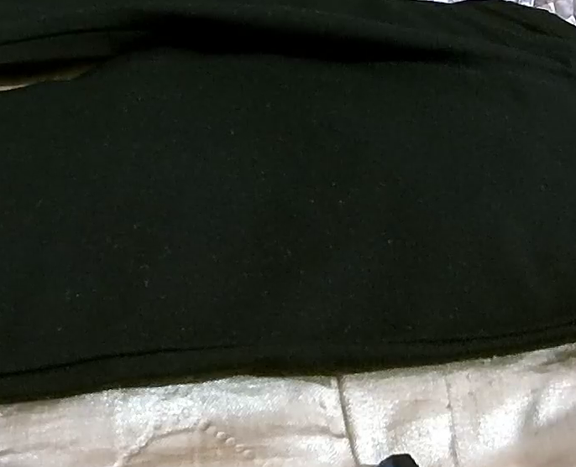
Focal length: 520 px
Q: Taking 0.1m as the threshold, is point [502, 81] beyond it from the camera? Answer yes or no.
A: yes
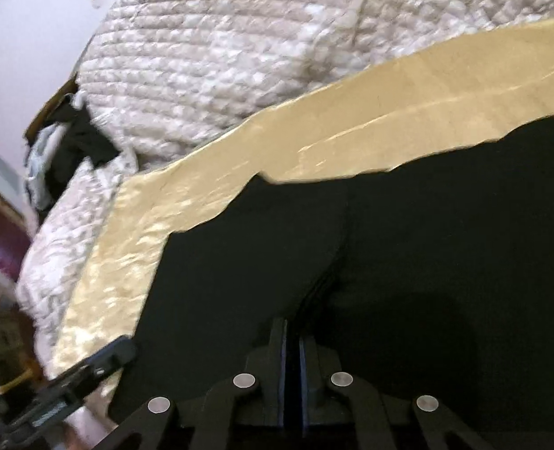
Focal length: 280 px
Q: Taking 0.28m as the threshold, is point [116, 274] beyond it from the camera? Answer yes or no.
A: yes
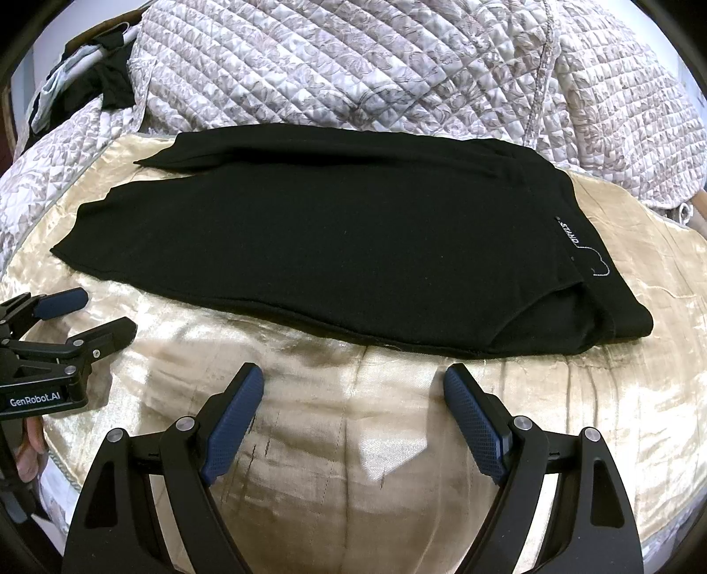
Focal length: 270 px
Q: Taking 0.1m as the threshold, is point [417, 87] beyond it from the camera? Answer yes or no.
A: yes
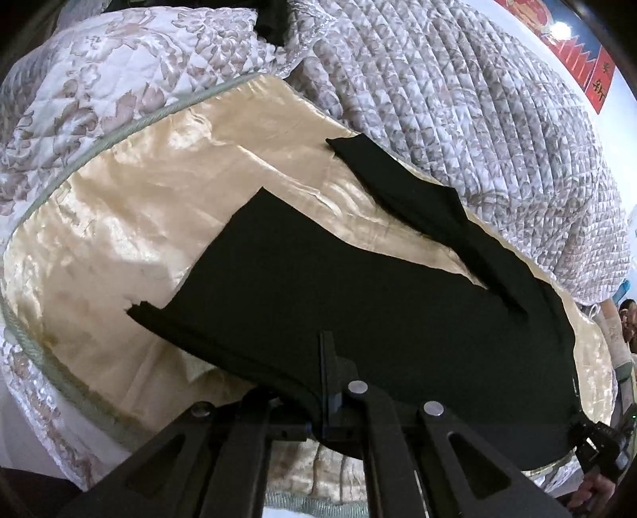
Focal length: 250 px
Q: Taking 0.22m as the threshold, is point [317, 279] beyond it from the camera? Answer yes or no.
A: no
